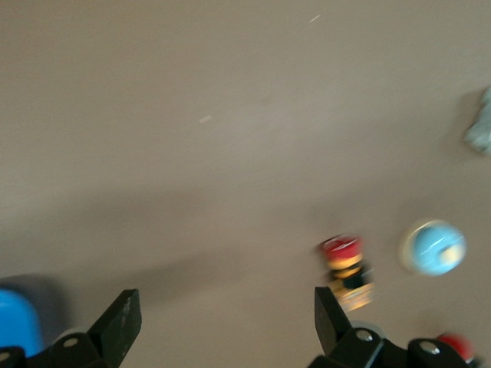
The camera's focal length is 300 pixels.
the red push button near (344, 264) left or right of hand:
Right.
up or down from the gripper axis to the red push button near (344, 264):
Down.
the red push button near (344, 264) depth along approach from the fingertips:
15.9 cm.
